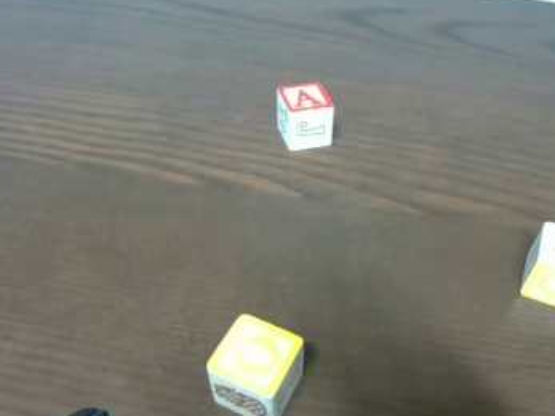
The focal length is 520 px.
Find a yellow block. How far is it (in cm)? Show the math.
Position in the image: (255, 356)
Endpoints: (225, 338), (286, 369)
Span in the image = √((286 − 225)² + (369 − 338)²) = 68 px
True span ≈ 2.9 cm
Depth = focal length × true span ÷ span in the image = 520 × 2.9 ÷ 68 = 22.2 cm
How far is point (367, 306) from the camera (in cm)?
26.7
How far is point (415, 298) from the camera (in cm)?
27.2
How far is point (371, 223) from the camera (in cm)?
30.6
